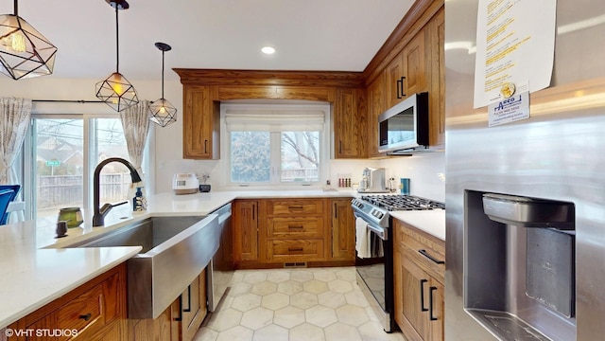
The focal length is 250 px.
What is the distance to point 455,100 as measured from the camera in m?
0.69

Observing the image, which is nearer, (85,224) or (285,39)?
(85,224)

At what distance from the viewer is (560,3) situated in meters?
0.44

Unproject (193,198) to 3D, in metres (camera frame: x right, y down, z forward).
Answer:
(-1.16, 0.30, 2.65)

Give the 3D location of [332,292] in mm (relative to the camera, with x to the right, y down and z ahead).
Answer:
(281, 1144, 2342)

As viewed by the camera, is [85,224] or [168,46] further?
[168,46]

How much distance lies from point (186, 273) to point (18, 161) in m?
3.68

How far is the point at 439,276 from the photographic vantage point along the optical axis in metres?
1.24

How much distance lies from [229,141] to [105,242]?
2291 millimetres

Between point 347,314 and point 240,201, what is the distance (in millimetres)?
1592

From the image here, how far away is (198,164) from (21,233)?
2.29 metres

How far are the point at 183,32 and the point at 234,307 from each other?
7.83ft

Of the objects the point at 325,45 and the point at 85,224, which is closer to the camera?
the point at 85,224

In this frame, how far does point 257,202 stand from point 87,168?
2376mm

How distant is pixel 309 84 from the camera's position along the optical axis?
3080mm

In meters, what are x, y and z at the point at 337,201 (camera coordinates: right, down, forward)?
(0.42, 0.36, 2.91)

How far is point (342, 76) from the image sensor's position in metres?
3.05

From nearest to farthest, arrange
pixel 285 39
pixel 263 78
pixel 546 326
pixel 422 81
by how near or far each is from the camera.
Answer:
1. pixel 546 326
2. pixel 422 81
3. pixel 285 39
4. pixel 263 78

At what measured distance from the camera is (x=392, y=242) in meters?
1.74

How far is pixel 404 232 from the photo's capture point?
1596mm

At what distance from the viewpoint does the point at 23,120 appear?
309 cm

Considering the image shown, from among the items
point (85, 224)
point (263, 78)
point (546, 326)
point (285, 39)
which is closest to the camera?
point (546, 326)

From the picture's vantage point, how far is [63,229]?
3.61 feet
